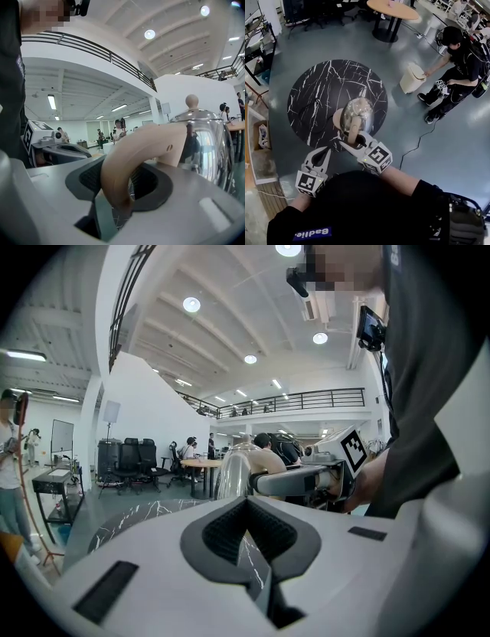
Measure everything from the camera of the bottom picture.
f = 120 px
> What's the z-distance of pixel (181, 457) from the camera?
2.75 meters, roughly.
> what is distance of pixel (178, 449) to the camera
3.30 meters.
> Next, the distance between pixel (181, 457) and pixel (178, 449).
That's roughly 0.72 meters.
